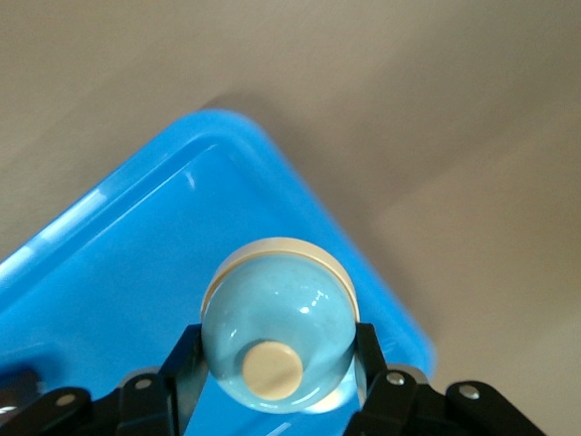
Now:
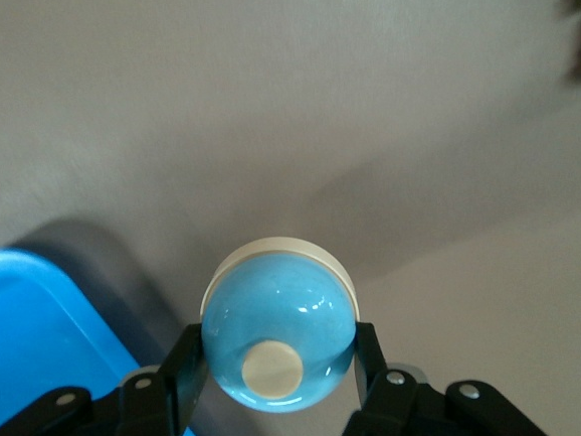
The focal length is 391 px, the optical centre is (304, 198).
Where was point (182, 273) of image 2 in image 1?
[334, 133]
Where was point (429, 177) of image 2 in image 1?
[530, 15]
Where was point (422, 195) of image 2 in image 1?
[525, 32]
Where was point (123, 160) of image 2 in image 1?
[279, 32]
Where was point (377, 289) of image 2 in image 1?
[493, 124]
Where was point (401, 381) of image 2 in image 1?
on the gripper
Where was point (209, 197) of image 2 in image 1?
[354, 58]
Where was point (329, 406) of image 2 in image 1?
[459, 241]
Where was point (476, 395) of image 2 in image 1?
on the gripper
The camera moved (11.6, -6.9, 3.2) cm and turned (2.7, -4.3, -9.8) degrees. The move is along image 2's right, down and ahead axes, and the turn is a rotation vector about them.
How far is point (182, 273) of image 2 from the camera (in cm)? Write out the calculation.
In image 1: (334, 133)
Lens distortion: small
Corrected for the turn = (334, 133) rotated by (-2.7, 4.3, 9.8) degrees = (372, 160)
Parallax in x = 372 - 182 = 190 px
Pixels from centre = 372 - 304 = 68 px
Depth = (focal length * move right - pixels from centre * move ahead) / parallax = (391 * 11.6 - 68 * 3.2) / 190 = (4535.6 - 217.6) / 190 = 4318 / 190 = 22.7 cm
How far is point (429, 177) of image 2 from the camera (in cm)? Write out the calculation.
In image 1: (530, 15)
Lens distortion: small
Corrected for the turn = (530, 15) rotated by (-2.7, 4.3, 9.8) degrees = (594, 73)
Parallax in x = 594 - 429 = 165 px
Pixels from centre = 594 - 304 = 290 px
Depth = (focal length * move right - pixels from centre * move ahead) / parallax = (391 * 11.6 - 290 * 3.2) / 165 = (4535.6 - 928) / 165 = 3607.6 / 165 = 21.9 cm
